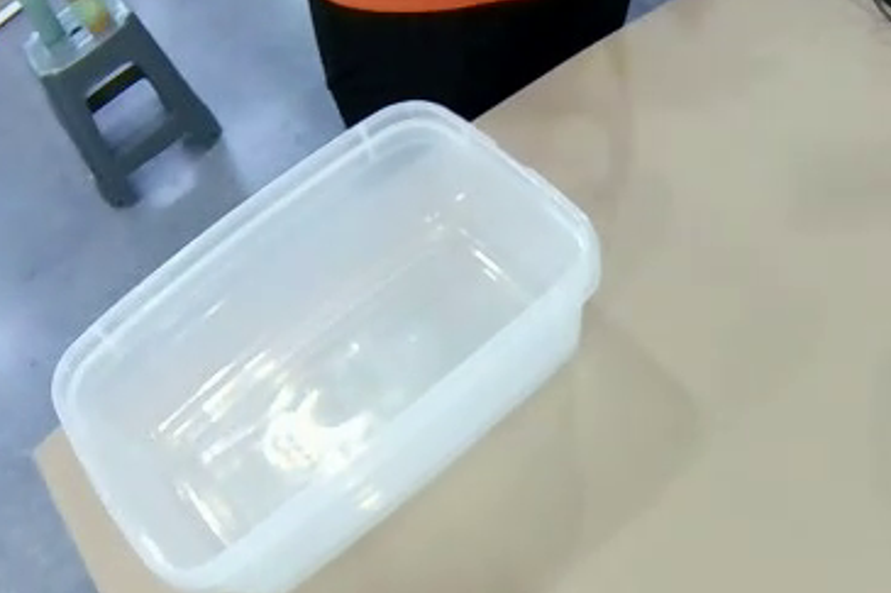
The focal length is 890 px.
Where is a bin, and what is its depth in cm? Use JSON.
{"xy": [333, 342], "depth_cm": 63.8}
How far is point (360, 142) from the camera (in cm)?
59.1
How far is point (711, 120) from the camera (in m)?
0.700
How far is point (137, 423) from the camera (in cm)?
59.2
